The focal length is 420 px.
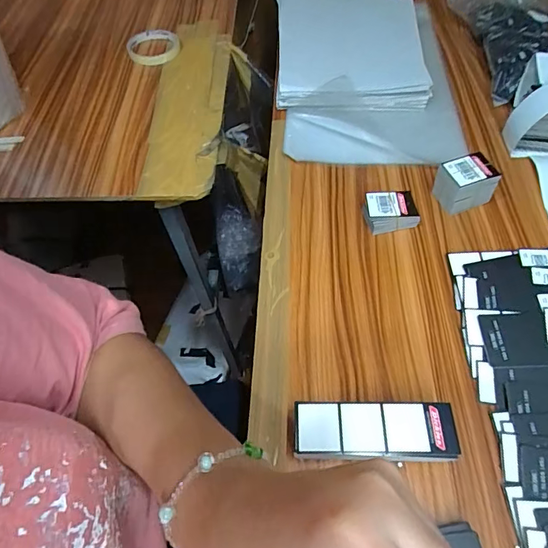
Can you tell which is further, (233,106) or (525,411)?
(233,106)

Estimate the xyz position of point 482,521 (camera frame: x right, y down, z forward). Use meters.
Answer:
(0.154, 0.182, 0.314)

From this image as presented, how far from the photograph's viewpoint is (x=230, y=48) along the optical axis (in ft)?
2.210

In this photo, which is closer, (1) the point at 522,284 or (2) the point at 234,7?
(1) the point at 522,284

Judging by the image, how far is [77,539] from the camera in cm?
21.1

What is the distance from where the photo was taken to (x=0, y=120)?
1.873ft

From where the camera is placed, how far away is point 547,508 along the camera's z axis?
1.026ft

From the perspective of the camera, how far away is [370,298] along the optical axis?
422 millimetres

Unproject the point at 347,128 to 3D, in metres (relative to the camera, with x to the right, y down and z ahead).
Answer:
(0.098, -0.195, 0.549)

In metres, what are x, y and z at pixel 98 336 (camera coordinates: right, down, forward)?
(-0.126, 0.045, 0.304)

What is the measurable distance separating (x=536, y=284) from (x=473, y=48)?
45.4 centimetres

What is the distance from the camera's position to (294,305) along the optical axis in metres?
0.419

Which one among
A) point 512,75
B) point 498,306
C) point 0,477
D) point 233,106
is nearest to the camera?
point 0,477

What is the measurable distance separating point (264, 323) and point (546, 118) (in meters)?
0.397

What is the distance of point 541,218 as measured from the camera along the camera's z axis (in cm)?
46.6

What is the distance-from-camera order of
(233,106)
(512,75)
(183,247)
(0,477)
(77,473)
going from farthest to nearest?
(233,106) > (183,247) > (512,75) > (77,473) > (0,477)

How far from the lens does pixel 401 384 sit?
376 mm

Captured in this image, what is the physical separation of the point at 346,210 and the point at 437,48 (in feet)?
1.145

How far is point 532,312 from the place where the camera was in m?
0.391

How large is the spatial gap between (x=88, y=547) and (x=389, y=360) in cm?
26.8

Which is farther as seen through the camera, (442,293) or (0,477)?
(442,293)

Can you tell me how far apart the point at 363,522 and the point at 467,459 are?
10.34 inches

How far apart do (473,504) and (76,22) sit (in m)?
0.984
